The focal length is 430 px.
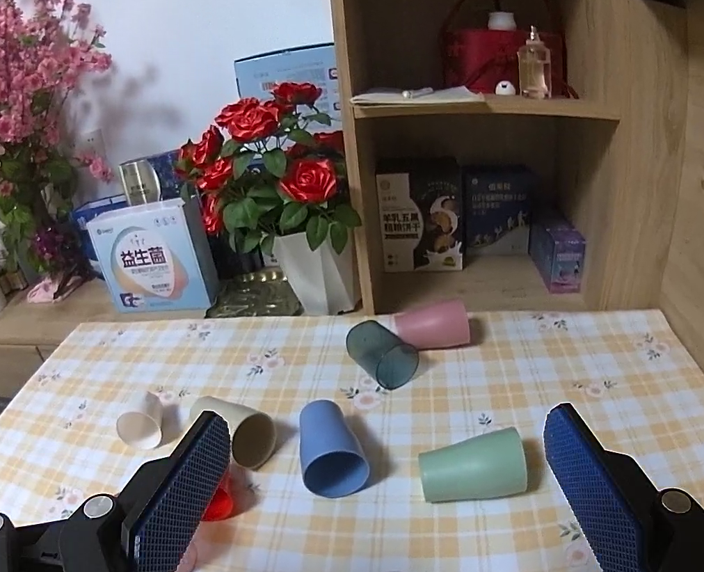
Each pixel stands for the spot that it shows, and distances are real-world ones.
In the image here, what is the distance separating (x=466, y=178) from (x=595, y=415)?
0.58 metres

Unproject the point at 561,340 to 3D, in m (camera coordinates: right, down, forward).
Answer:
(0.335, 0.086, 0.629)

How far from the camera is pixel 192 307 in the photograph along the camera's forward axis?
0.91 m

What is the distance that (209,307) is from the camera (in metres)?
0.91

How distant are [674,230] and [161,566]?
31.78 inches

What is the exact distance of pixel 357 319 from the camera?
0.75m

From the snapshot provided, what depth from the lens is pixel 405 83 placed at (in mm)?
861

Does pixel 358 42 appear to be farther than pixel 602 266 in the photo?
No

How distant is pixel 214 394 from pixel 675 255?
31.44 inches

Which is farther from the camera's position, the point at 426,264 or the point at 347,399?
the point at 426,264

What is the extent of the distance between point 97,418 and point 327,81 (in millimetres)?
779

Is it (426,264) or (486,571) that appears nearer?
(486,571)

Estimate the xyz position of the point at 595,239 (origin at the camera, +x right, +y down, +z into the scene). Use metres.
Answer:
(0.444, -0.091, 0.698)

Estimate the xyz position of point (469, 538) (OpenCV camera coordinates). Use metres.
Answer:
(0.114, 0.252, 0.365)

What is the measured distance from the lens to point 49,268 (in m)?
1.12

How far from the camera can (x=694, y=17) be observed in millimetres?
399

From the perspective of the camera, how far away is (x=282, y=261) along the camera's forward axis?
29.79 inches

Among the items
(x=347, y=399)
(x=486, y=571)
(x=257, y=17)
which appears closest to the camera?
(x=486, y=571)

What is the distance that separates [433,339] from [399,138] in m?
0.52

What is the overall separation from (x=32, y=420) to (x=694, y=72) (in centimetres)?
124.1

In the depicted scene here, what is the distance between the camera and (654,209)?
584 millimetres

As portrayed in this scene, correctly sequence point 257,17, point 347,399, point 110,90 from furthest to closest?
point 110,90
point 257,17
point 347,399

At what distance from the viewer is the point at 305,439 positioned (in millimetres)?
447
